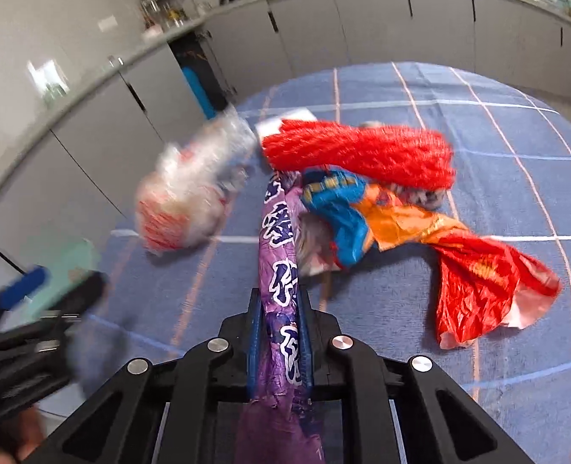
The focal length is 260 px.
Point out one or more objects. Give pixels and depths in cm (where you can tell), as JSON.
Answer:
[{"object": "red net", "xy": [359, 149]}, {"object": "red wrapper", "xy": [487, 286], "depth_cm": 10.4}, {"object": "long purple wrapper", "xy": [279, 273], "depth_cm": 11.2}, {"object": "blue checked tablecloth", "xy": [512, 188]}]

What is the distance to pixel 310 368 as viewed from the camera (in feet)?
0.228

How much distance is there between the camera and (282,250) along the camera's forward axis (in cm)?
11.9

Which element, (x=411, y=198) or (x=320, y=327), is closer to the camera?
(x=320, y=327)

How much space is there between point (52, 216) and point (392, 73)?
2.973 feet

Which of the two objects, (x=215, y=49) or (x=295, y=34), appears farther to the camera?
(x=215, y=49)

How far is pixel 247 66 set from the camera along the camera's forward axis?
145.3 cm

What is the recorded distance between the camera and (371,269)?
0.153 meters

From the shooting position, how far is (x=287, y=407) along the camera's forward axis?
0.077 meters

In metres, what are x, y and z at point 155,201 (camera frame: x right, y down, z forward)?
(-0.089, -0.021, 0.164)

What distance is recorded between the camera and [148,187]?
170 mm

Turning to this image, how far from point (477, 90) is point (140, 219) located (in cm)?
39.5

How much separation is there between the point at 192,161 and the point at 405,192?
0.147 meters

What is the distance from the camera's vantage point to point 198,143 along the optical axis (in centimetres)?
19.2

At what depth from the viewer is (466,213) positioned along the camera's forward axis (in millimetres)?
154

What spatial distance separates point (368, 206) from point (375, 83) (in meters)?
0.248

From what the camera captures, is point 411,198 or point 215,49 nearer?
point 411,198

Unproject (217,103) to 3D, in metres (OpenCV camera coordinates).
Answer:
(-0.478, -0.914, 1.660)
